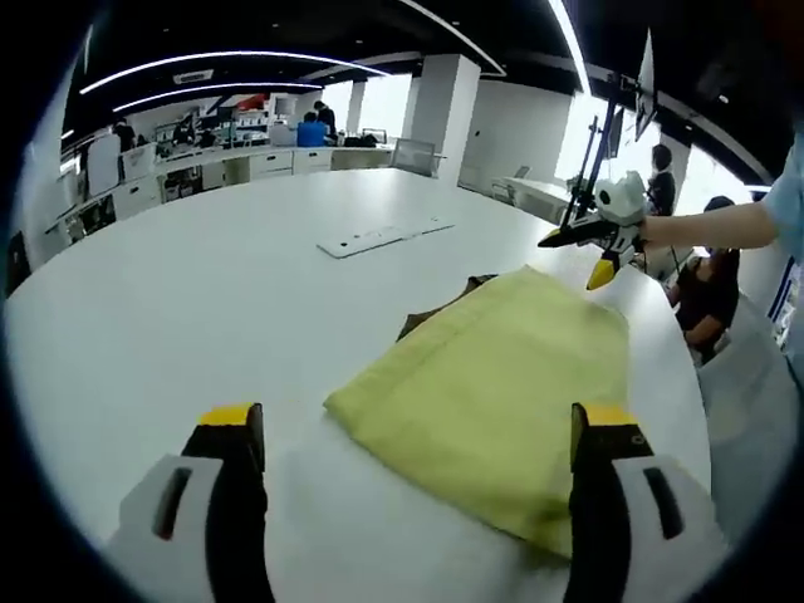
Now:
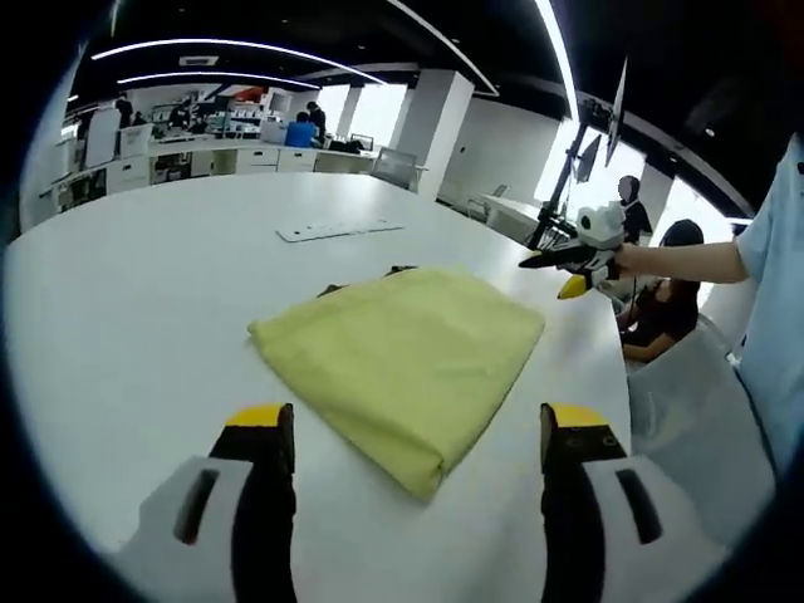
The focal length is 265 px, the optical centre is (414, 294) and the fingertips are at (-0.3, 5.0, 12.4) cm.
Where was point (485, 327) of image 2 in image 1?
[586, 342]
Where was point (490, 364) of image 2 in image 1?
[602, 385]
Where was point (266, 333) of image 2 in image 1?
[353, 404]
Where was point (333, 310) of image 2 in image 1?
[428, 352]
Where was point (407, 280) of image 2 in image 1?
[496, 295]
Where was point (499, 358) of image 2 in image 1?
[608, 378]
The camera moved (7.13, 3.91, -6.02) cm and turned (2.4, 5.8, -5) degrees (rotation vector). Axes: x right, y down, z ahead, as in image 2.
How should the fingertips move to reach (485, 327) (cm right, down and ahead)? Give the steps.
In image 1: (586, 342)
Lens distortion: too large to triangulate
Depth ≈ 33.3 cm
Right of the camera ≈ 9.2 cm
Down from the camera ≈ 4.2 cm
From the fingertips = (right, down, depth) - fingertips = (9.2, 4.2, 33.3) - (-0.3, 5.0, 12.4) = (9.5, -0.8, 20.9) cm
Is that point where the fingertips would close? no
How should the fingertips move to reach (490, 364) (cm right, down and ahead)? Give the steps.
In image 1: (602, 385)
Lens distortion: too large to triangulate
Depth ≈ 27.2 cm
Right of the camera ≈ 8.2 cm
Down from the camera ≈ 7.6 cm
From the fingertips = (right, down, depth) - fingertips = (8.2, 7.6, 27.2) - (-0.3, 5.0, 12.4) = (8.5, 2.6, 14.8) cm
Is that point where the fingertips would close? no
